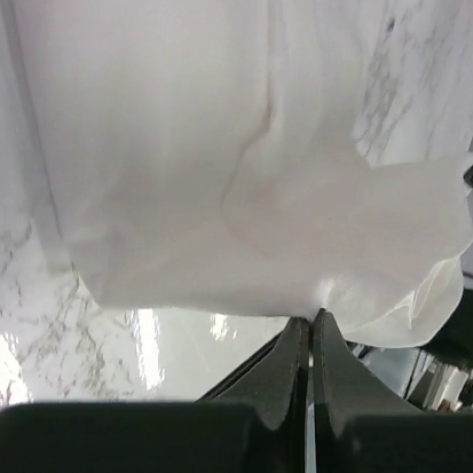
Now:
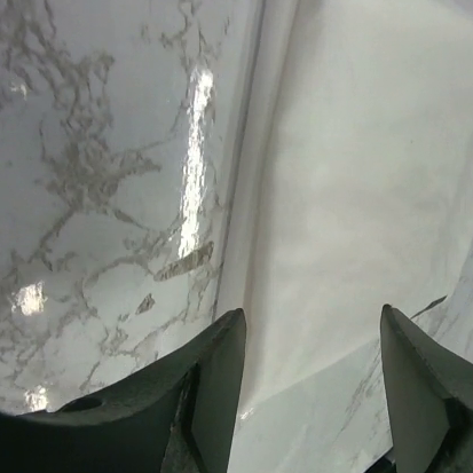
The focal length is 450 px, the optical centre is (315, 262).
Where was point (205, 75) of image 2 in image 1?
out of view
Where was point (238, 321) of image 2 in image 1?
on the gripper
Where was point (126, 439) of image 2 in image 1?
on the gripper
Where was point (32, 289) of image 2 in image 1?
out of view
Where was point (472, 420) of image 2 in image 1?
on the gripper
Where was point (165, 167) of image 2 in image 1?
out of view
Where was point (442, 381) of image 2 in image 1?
on the gripper
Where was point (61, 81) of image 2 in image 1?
out of view
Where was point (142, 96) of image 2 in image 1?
out of view
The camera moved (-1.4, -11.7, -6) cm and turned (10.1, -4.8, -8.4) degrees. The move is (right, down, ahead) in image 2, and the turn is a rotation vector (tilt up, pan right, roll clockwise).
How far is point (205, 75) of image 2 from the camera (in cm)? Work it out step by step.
Match in image 1: out of view, so can't triangulate
Depth by eye ≈ 14.3 cm
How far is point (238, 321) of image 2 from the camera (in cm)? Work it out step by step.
Match in image 1: it moves with the camera, so can't triangulate
Depth by eye ≈ 13.1 cm
